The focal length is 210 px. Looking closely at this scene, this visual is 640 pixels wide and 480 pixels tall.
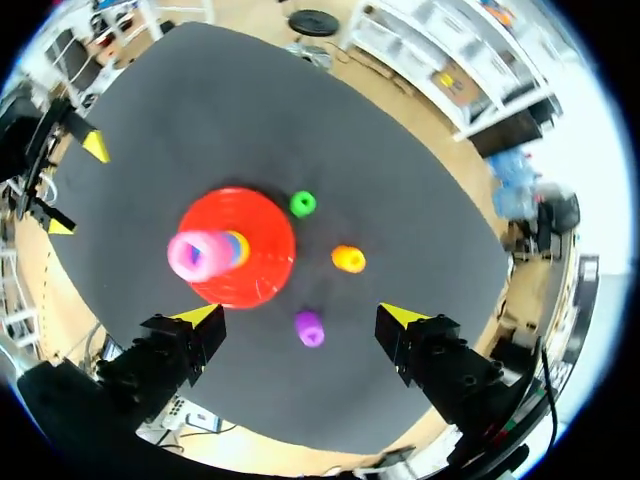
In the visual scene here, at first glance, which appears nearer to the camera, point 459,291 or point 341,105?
point 341,105

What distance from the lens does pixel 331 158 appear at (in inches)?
12.40

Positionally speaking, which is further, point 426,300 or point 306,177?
point 426,300

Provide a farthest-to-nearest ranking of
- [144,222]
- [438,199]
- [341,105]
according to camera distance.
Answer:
[438,199] > [341,105] > [144,222]

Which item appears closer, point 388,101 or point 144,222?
point 144,222

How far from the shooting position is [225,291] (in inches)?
10.44

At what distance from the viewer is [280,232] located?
0.920 feet

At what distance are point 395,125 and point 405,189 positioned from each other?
0.13 meters

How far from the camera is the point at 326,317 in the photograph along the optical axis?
12.09 inches

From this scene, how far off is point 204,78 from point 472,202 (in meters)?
0.61

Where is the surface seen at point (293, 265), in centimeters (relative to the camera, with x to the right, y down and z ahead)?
(-2.1, 4.6, 30.3)

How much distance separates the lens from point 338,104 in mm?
320

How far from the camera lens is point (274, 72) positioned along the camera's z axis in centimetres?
30.5

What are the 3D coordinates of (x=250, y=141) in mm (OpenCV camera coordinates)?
(-89, -143, 298)

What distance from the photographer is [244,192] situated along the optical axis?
0.899 feet

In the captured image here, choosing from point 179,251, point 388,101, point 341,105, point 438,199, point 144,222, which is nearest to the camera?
point 179,251

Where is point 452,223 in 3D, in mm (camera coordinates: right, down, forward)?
(284, -20, 345)

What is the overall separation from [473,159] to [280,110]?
66.21 inches

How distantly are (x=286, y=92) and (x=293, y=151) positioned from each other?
0.12 meters

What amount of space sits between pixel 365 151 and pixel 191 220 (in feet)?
0.95

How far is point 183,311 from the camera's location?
0.906 feet

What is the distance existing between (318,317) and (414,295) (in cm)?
17.5

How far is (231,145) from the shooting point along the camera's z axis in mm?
294
